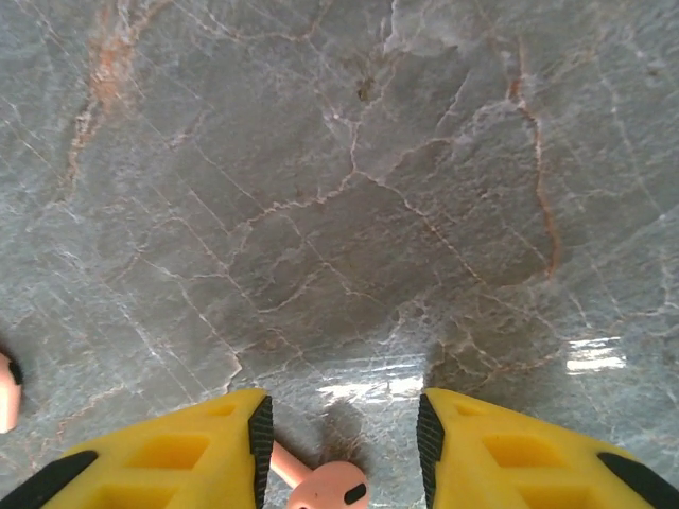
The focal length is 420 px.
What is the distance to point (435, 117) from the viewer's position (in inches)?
3.02

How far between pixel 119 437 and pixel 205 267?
1.68 inches

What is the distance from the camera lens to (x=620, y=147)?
71 mm

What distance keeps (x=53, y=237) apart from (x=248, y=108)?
0.068 meters

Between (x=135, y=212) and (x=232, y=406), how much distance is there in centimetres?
5.4

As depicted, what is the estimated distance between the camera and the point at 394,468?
0.345 ft

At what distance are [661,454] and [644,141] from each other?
6.5 centimetres

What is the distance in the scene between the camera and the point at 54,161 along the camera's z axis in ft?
0.335

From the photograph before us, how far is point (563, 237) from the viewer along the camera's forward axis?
7.7cm

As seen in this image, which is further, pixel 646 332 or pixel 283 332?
pixel 283 332

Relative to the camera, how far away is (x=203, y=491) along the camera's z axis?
5.4 cm

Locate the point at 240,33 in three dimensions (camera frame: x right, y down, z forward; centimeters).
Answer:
(-2.0, -4.3, 8.1)

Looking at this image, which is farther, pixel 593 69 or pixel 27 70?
pixel 27 70

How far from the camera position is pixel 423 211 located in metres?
0.083

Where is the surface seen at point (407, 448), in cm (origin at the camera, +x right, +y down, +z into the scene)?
(1.6, 4.9, 10.2)

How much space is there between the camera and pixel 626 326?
80mm
